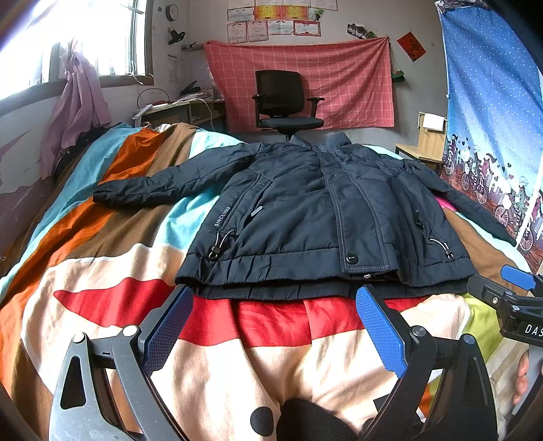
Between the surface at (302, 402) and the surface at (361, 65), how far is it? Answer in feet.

8.1

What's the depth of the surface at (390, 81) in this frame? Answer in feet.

5.0

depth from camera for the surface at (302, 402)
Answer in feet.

0.5

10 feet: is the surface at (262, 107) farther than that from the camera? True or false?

False

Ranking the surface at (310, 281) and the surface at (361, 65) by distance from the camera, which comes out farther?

surface at (361, 65)

